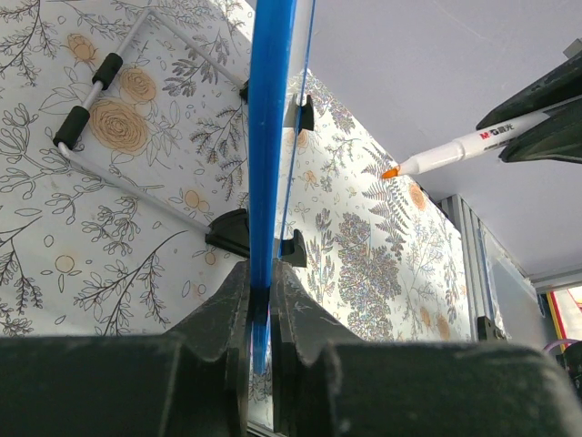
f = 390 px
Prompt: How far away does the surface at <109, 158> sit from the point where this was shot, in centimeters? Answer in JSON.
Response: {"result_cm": 22.6}

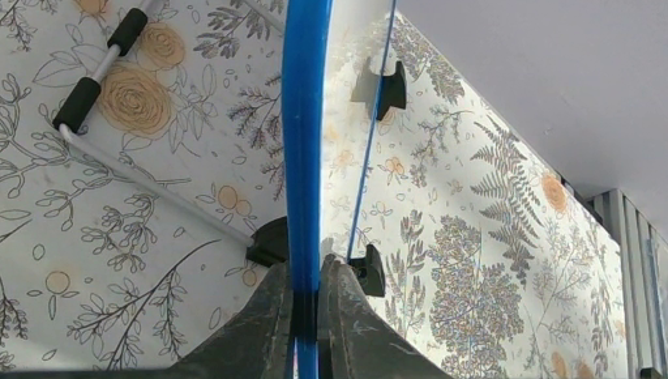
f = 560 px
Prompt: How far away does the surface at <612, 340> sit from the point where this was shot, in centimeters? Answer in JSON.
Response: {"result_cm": 50.8}

